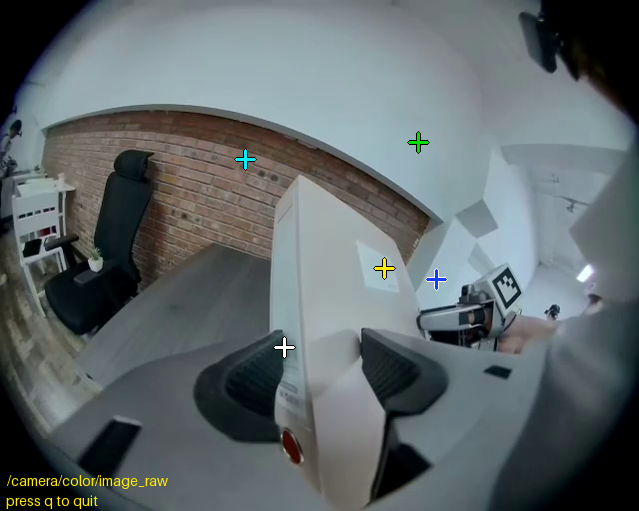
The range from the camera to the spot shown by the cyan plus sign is 65.8 cm.
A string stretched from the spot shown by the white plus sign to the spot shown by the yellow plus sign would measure 12.7 cm.
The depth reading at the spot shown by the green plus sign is 64.1 cm.
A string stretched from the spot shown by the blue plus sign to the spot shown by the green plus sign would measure 89.6 cm.
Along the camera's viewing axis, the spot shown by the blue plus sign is 90.7 cm out.
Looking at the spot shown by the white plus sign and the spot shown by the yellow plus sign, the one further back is the spot shown by the yellow plus sign.
